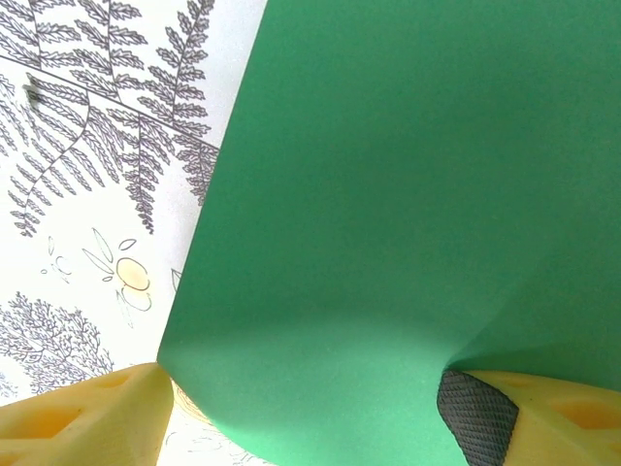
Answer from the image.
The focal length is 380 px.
sideways offset of the green sheet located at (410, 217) from fingertips ... 1.8 centimeters right
